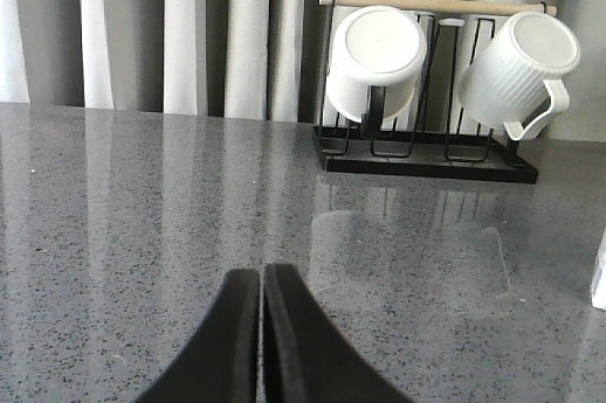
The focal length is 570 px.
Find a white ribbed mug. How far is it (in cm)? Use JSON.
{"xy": [523, 64], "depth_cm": 53.7}
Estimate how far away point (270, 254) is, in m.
0.42
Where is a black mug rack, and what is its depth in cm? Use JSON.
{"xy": [349, 146], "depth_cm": 65.7}
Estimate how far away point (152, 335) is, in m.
0.32
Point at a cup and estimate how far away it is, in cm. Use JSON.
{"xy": [380, 41], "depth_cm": 54.5}
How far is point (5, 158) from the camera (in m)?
0.58
